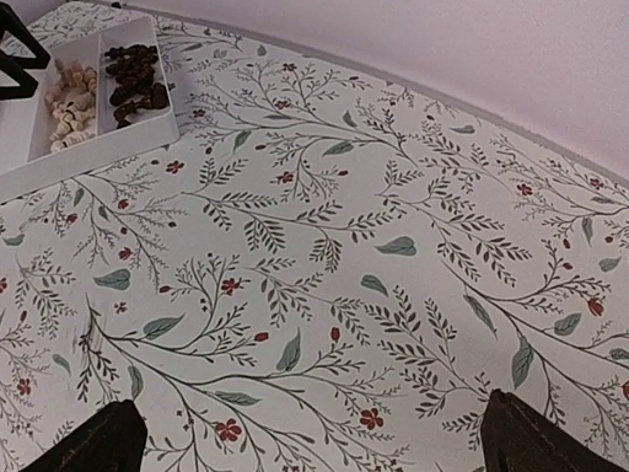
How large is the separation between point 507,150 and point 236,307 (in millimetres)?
299

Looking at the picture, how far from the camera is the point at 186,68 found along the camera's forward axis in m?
0.48

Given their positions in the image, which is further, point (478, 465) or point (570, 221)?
point (570, 221)

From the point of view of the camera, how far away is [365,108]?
1.382 feet

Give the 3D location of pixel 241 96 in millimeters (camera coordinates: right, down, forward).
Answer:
(-80, -153, 438)

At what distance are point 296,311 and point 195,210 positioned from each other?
0.13m

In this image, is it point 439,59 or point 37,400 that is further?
point 439,59

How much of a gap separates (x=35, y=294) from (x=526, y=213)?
429 millimetres

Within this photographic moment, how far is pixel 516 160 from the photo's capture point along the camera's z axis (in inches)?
14.83

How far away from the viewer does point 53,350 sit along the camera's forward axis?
0.879ft

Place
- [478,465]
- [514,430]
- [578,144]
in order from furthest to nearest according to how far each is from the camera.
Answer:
[578,144] > [478,465] > [514,430]

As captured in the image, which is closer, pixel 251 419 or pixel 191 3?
pixel 251 419

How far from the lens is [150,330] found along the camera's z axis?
0.922 feet

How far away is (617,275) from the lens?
29.9 cm

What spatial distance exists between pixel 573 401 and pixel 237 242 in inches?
11.03

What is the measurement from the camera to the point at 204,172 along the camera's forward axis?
370mm

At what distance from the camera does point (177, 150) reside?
1.271ft

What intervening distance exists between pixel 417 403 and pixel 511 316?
3.87 inches

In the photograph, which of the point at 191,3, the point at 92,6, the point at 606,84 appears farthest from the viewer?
the point at 92,6

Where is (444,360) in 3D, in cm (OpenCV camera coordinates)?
(8.8, 8.5, 26.8)

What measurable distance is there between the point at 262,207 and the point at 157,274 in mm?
102

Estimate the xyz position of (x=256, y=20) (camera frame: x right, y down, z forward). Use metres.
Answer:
(-0.082, -0.304, 0.535)

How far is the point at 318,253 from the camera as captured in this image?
31.9 cm
